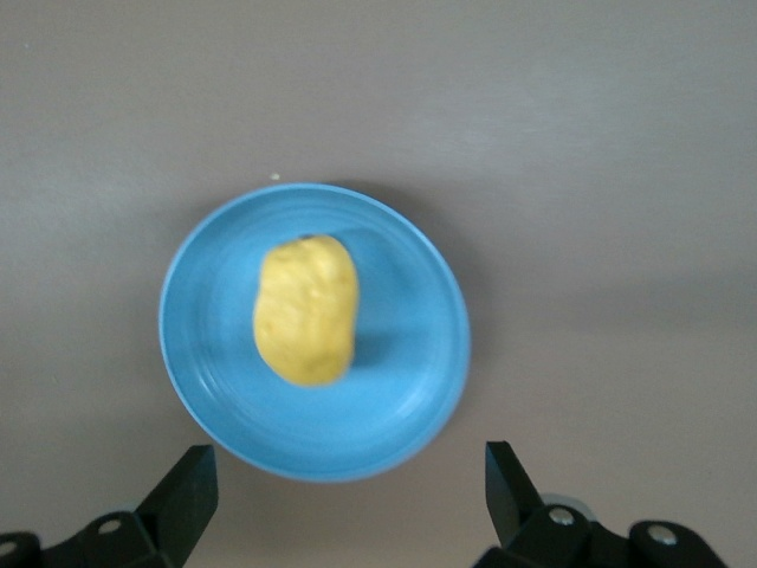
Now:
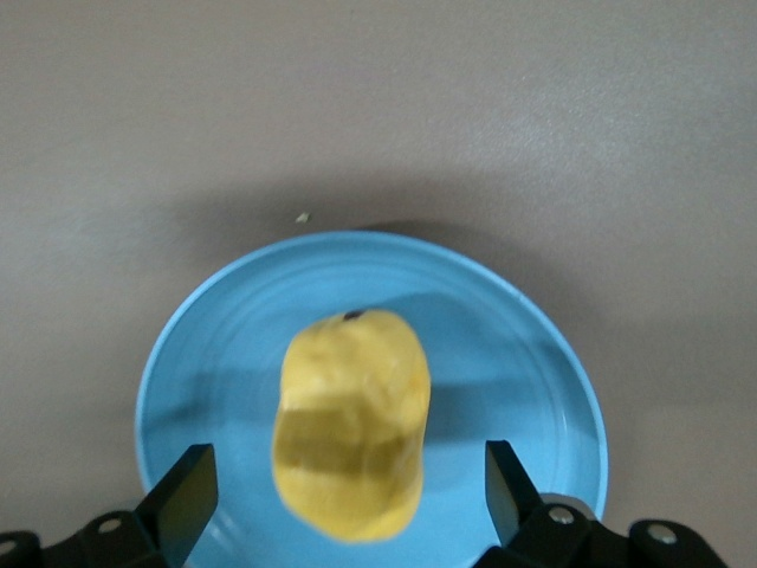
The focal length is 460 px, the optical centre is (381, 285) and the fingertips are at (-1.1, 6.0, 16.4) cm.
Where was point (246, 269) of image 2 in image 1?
[238, 207]
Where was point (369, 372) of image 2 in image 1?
[316, 269]
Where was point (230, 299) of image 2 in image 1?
[226, 231]
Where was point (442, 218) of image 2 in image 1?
[378, 179]
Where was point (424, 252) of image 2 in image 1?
[357, 200]
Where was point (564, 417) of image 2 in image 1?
[445, 315]
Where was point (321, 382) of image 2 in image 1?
[285, 275]
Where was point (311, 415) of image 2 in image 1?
[278, 296]
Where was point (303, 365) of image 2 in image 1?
[274, 264]
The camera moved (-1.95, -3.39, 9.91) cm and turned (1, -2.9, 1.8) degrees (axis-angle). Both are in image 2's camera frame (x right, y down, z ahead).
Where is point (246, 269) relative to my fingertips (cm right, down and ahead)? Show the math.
Same point in image 1: (238, 207)
Lens distortion: small
Without the rotation = (238, 207) rotated by (-1, 2.9, -1.8) degrees = (261, 220)
Parallax in y = 220 − 269 = -49 px
Pixels from centre = 220 − 285 = -65 px
Depth = (focal length × move down − pixels from centre × move ahead) ÷ parallax = (460 × (-3.39) − (-65) × 9.91) ÷ (-49) = (-1559.4 − (-644.15)) ÷ (-49) = -915.25 ÷ (-49) = 18.7 cm
Right of the camera = (x − centre x) × depth ÷ focal length = (246 − 381) × 18.7 ÷ 460 = -5.5 cm
Down from the camera = (y − centre y) × depth ÷ focal length = (269 − 285) × 18.7 ÷ 460 = -0.7 cm
Offset = (right, down, depth) − fingertips = (-5.5, -0.7, 18.7) − (-1.1, 6.0, 16.4) = (-4.4, -6.7, 2.3) cm
Between the fingers? no
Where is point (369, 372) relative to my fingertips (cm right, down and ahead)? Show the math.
Same point in image 1: (316, 269)
Lens distortion: small
Without the rotation = (316, 269) rotated by (-1, 2.9, -1.8) degrees = (339, 279)
Parallax in y = 279 − 372 = -93 px
Pixels from centre = 279 − 285 = -6 px
Depth = (focal length × move down − pixels from centre × move ahead) ÷ parallax = (460 × (-3.39) − (-6) × 9.91) ÷ (-93) = (-1559.4 − (-59.46)) ÷ (-93) = -1499.94 ÷ (-93) = 16.1 cm
Right of the camera = (x − centre x) × depth ÷ focal length = (369 − 381) × 16.1 ÷ 460 = -0.4 cm
Down from the camera = (y − centre y) × depth ÷ focal length = (372 − 285) × 16.1 ÷ 460 = 3.0 cm
Offset = (right, down, depth) − fingertips = (-0.4, 3.0, 16.1) − (-1.1, 6.0, 16.4) = (0.7, -3.0, -0.3) cm
Between the fingers? no
